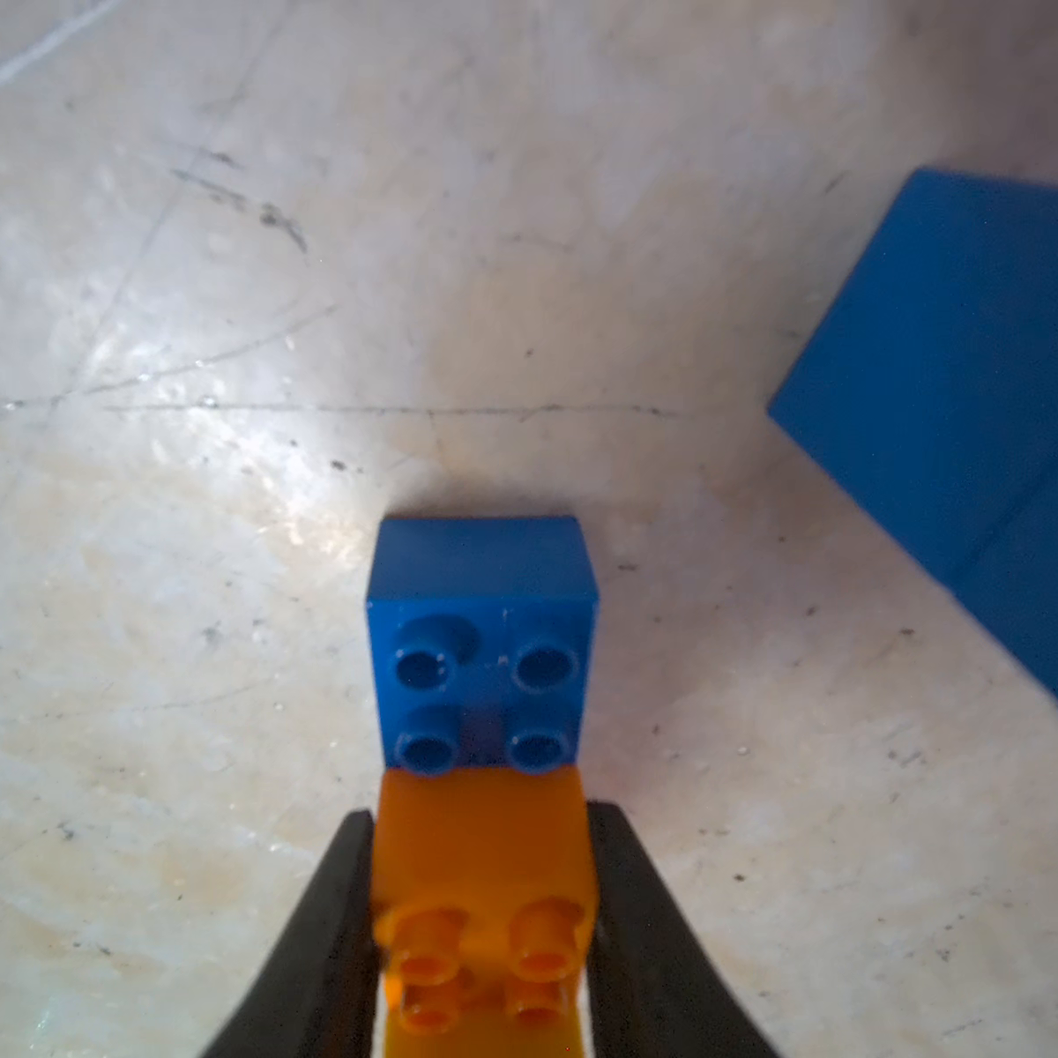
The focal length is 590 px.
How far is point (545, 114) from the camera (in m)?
0.068
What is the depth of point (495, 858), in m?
0.082
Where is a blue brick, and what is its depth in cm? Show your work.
Location: (480, 600)
Edges: (370, 646), (591, 645)
Apparent size = sqrt((591 - 370)**2 + (646 - 645)**2) = 221 px
Physical size ~ 3.1 cm
Distance from the camera = focal length * physical size / apparent size = 590 * 3.1 / 221 = 8.3 cm
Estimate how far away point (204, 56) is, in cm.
6.4
